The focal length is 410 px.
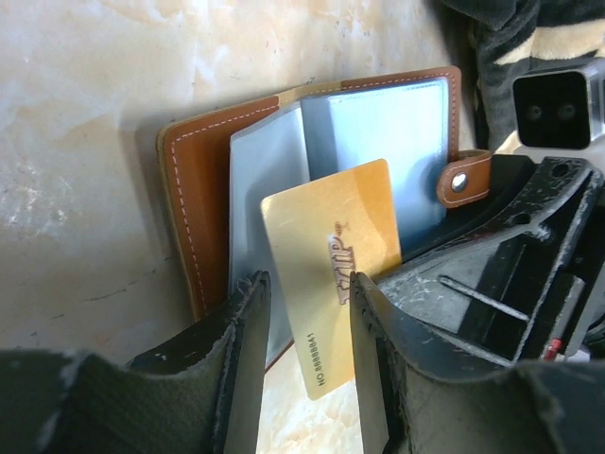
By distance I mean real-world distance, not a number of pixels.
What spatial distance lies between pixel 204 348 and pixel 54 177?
0.175ft

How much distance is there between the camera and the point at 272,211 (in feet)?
0.44

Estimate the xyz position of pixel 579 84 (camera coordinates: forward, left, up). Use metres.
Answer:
(0.197, -0.136, 0.070)

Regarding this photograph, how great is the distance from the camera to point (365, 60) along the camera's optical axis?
0.21 metres

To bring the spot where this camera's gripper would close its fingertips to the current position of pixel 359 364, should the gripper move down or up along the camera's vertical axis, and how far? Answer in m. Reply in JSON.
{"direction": "down", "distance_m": 0.019}

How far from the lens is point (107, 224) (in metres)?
0.11

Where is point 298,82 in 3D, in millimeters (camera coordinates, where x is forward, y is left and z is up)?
(168, 2, 59)

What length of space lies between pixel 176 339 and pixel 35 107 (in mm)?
59

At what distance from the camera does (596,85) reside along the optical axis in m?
0.20

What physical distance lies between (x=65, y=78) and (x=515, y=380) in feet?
0.34

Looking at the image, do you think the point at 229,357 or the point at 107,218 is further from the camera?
the point at 107,218

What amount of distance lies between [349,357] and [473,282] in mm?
65

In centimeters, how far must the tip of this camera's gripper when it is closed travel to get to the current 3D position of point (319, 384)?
4.4

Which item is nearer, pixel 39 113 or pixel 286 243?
pixel 39 113

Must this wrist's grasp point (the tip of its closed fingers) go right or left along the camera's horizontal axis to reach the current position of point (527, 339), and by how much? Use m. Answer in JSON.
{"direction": "right", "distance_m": 0.098}

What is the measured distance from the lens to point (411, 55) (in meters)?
0.27

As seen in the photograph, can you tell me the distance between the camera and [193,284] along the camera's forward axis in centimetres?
12.7

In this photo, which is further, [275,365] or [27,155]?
[275,365]

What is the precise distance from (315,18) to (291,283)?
11.2 cm

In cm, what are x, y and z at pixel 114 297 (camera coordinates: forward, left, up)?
(11.0, 5.0, -1.9)

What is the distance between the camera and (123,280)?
0.366ft

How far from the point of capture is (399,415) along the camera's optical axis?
0.217 feet

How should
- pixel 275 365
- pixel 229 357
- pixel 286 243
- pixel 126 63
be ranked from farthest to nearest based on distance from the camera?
pixel 275 365 > pixel 286 243 > pixel 126 63 > pixel 229 357

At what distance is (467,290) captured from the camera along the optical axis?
0.17 m

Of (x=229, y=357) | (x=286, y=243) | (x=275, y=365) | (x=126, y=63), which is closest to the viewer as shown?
(x=229, y=357)

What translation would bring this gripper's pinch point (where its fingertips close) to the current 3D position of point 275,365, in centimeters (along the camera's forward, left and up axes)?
(3.1, 1.4, -4.2)

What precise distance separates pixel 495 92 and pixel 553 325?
0.820 feet
